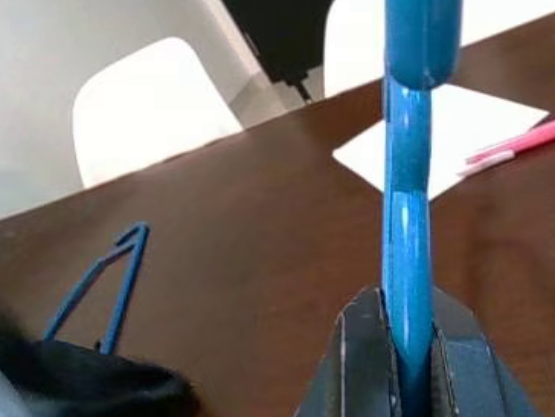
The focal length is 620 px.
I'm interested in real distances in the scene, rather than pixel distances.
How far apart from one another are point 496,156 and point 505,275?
0.327ft

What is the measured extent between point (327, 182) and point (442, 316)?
1.227 ft

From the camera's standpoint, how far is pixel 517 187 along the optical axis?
318mm

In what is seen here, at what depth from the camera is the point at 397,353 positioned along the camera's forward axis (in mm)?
83

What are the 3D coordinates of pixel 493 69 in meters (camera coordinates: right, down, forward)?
(0.164, -0.106, 0.458)

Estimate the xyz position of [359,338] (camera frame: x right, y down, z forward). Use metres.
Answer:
(0.011, 0.018, 0.084)

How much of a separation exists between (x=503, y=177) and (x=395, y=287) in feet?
0.884

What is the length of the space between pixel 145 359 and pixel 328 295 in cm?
13.2

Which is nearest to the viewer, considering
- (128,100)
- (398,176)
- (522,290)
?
(398,176)

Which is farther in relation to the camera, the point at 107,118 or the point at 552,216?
the point at 107,118

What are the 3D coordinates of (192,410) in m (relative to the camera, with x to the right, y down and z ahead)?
(-0.043, 0.103, 0.322)

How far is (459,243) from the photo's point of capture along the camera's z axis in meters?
0.306

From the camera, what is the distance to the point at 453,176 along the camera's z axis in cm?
36.0

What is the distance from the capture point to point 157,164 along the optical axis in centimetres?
74.6

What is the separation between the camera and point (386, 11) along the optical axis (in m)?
0.083

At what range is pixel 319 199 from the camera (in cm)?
44.2

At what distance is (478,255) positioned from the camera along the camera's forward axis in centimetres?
29.1

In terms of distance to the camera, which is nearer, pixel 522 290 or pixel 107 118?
pixel 522 290

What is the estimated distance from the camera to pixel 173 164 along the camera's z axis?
28.22 inches

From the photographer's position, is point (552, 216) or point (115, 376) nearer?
point (552, 216)

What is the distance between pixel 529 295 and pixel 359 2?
1.759 feet

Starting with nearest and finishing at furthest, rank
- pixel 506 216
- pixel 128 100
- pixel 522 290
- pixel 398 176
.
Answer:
pixel 398 176 < pixel 522 290 < pixel 506 216 < pixel 128 100

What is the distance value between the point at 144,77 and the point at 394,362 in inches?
33.66
